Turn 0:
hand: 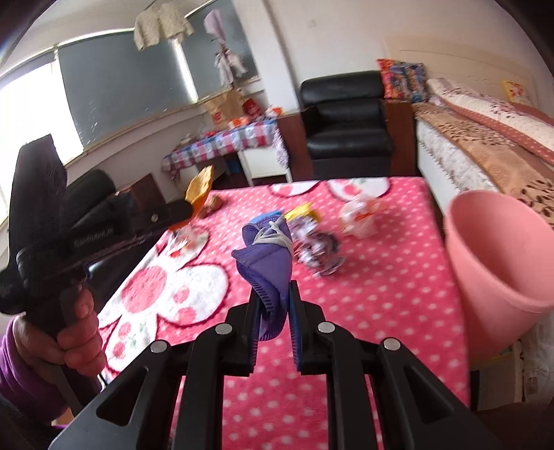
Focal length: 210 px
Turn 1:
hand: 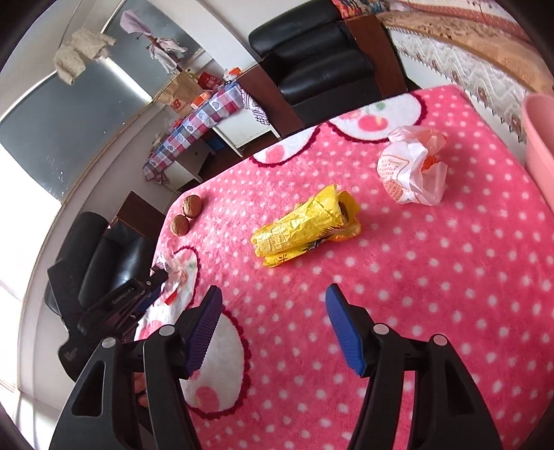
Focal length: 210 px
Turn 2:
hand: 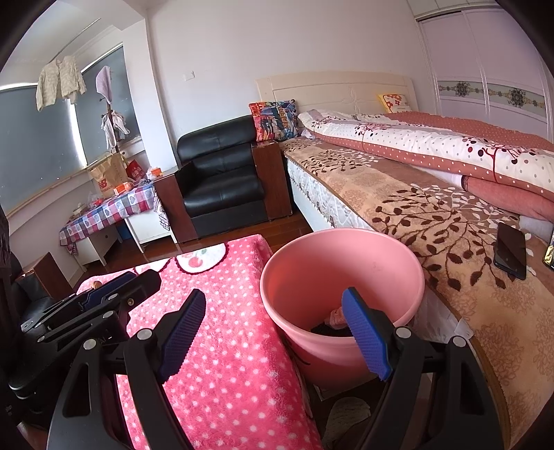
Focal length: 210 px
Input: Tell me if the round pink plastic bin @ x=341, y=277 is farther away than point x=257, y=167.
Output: no
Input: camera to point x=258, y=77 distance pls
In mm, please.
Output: 1569
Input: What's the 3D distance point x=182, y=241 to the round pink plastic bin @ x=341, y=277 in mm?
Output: 1423
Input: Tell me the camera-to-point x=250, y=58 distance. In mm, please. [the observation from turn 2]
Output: 1469
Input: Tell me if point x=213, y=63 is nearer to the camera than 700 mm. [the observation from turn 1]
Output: no
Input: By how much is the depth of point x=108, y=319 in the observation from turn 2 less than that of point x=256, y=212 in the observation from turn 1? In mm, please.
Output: 160
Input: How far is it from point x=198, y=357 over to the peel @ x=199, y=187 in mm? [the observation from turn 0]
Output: 157
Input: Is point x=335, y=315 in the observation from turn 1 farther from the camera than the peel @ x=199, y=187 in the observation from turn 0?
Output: no
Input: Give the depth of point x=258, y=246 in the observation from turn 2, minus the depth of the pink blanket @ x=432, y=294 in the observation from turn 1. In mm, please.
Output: 313
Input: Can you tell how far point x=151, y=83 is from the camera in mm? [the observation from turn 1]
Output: 1573
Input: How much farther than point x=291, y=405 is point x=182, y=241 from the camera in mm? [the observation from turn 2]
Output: 1373
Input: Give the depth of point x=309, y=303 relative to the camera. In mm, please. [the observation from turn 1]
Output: 151
